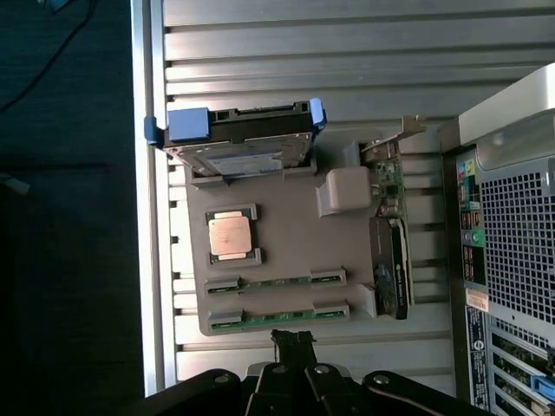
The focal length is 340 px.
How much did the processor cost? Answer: The photo can't show that.
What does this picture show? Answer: It shows computer parts held on a grey board on a ribbed metal surface, with a computer case to the right and a dark gripper at the bottom edge.
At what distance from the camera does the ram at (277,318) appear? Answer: 35.3 cm
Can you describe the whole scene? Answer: A grey board with holders sits on a ribbed metal table, carrying a hard drive with blue plastic ends, a square processor, two green memory sticks and some circuit cards. Part of a computer case with a perforated metal panel stands on the right. The floor to the left is dark, and a black gripper reaches in from the bottom.
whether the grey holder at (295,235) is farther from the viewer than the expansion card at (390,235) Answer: yes
